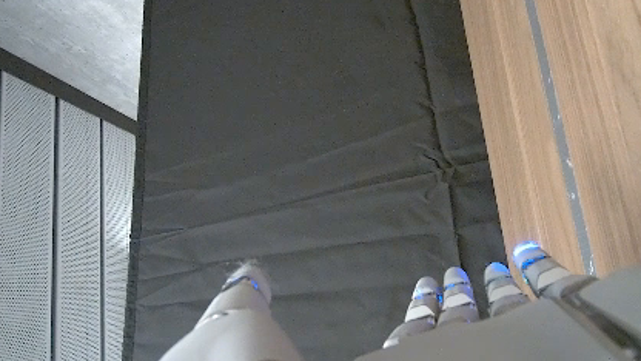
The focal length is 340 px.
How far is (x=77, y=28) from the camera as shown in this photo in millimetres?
1425

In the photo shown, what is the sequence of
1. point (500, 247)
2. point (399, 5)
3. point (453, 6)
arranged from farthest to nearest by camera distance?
point (399, 5), point (453, 6), point (500, 247)

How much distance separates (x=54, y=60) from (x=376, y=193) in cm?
152.6

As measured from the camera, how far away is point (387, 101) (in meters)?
0.73

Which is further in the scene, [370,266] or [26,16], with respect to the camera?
[26,16]

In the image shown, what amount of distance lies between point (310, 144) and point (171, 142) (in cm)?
40.3

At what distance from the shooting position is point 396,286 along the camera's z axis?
62.0 cm

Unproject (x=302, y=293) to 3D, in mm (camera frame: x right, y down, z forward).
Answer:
(-35, 219, 698)

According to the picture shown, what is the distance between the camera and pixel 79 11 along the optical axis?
1.36m

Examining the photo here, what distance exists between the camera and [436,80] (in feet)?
2.27

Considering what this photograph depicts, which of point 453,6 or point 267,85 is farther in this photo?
point 267,85

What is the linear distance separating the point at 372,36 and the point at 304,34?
0.18 m

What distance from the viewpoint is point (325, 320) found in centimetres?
65.9

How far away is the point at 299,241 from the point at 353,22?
46.7cm

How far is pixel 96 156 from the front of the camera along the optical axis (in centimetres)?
174.9

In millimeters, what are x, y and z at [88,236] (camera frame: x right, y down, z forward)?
(-1014, 243, 1619)

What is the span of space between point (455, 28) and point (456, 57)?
59mm

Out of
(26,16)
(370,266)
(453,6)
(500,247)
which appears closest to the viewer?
(500,247)

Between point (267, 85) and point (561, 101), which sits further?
point (267, 85)

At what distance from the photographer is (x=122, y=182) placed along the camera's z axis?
6.045 ft

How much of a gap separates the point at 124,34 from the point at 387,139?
121.5cm

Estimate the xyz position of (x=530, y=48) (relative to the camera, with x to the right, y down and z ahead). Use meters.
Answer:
(0.185, -0.105, 0.299)

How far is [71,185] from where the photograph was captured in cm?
161.3
